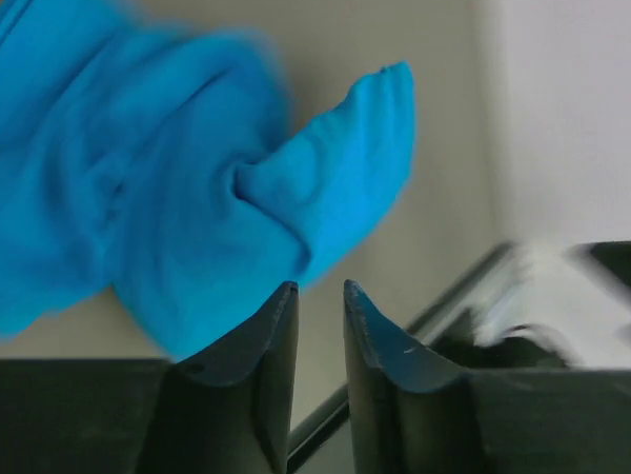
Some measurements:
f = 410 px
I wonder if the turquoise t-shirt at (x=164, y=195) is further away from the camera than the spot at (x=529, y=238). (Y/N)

N

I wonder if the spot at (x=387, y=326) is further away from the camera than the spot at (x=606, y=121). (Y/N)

N

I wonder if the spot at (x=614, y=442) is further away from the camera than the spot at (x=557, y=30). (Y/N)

N

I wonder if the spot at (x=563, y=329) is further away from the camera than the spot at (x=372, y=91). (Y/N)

Y

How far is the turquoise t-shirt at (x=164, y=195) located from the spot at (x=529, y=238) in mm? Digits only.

602

